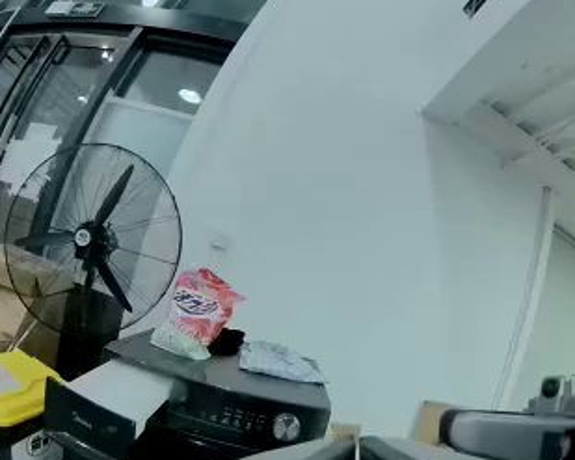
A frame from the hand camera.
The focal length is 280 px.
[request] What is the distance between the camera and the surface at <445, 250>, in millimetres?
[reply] 1448 mm.
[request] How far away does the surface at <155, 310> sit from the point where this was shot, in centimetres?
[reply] 137.5 cm.
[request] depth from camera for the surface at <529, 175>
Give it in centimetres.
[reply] 158.6 cm.
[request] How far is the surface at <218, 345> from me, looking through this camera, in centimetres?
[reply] 87.6 cm.
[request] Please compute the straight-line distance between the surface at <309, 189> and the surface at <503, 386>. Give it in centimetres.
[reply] 173.4 cm.
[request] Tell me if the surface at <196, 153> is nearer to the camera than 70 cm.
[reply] No.
